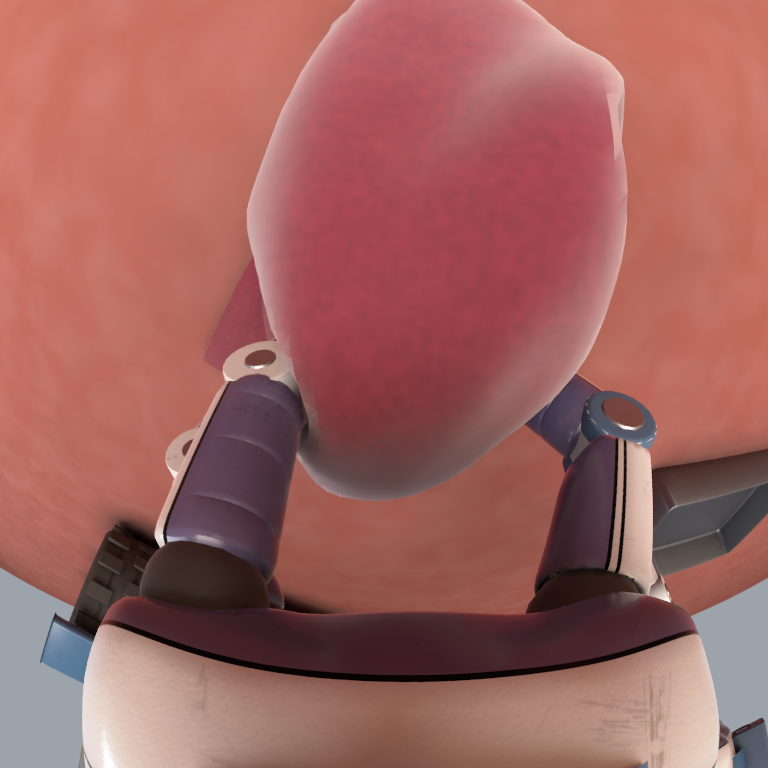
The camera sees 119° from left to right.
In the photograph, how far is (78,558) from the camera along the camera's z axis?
0.46 meters

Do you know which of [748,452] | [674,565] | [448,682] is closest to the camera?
[448,682]

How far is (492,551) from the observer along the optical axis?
0.33m

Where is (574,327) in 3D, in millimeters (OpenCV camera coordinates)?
(36, -11, 63)

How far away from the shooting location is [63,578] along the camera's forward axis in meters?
0.60

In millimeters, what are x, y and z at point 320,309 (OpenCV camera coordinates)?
(-11, -13, 65)

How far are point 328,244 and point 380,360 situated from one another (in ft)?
0.07

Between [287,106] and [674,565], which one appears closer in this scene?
[287,106]

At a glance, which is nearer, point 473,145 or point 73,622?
point 473,145

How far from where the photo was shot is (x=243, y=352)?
81mm

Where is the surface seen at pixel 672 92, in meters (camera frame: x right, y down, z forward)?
(0.141, -0.143, 0.101)

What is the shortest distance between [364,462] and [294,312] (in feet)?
0.11

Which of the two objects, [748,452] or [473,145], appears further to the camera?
[748,452]

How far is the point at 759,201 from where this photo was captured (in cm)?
12.2

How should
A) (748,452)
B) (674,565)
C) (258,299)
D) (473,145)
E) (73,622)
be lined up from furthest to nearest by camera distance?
(674,565) > (748,452) > (73,622) > (258,299) > (473,145)

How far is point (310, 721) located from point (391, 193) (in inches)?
2.86

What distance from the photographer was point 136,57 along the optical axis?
9.7 cm

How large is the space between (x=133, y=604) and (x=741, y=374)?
36.0 centimetres

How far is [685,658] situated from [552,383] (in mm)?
59

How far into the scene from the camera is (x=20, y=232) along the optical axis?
0.465 feet

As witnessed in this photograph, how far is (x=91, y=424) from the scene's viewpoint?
0.24m

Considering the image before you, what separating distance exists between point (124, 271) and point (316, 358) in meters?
0.18

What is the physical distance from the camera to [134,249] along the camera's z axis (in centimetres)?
15.9
